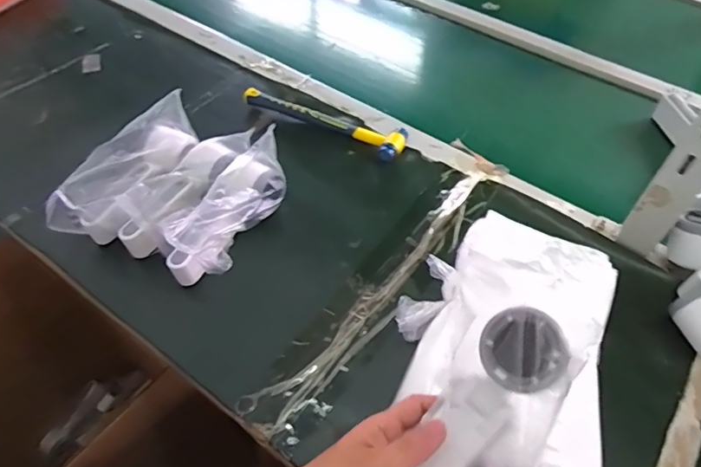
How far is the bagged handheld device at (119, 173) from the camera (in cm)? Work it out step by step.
Edges: (181, 90), (47, 227)
Real size across the view ≈ 22.8 cm
Apparent size = √((181 − 47)² + (227 − 90)²) = 192 px
Focal length ≈ 490 px
Depth = focal length × real size ÷ apparent size = 490 × 22.8 ÷ 192 = 58.2 cm
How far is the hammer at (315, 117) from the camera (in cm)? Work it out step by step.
Edges: (246, 102), (405, 147)
Real size across the view ≈ 22.9 cm
Apparent size = √((405 − 246)² + (147 − 102)²) = 165 px
Depth = focal length × real size ÷ apparent size = 490 × 22.9 ÷ 165 = 68.0 cm
